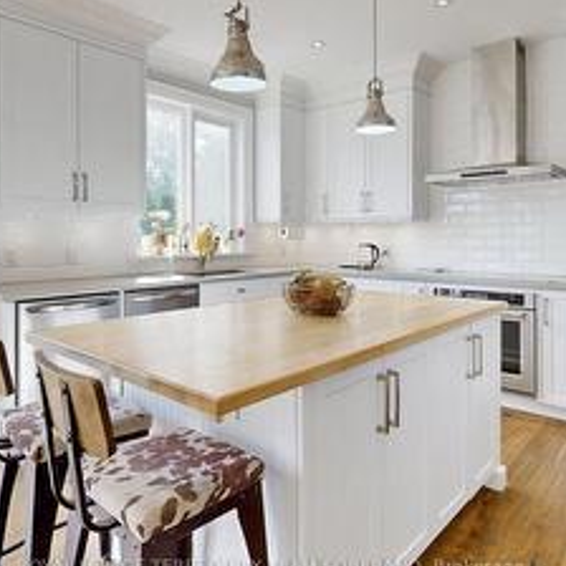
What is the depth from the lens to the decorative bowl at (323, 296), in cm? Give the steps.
Edges: (284, 293), (353, 293)
Actual size across the view ~ 26.6 cm
Size in pixels = 353 - 284 = 69 px
Focal length ~ 530 px
Depth = focal length * actual size / size in pixels = 530 * 26.6 / 69 = 204.3 cm
